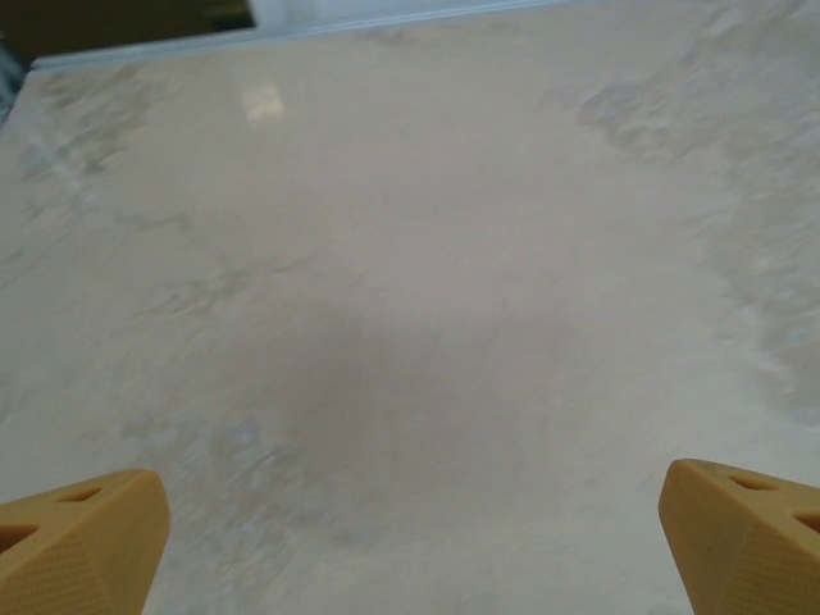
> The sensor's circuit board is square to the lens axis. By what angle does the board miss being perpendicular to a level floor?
59°
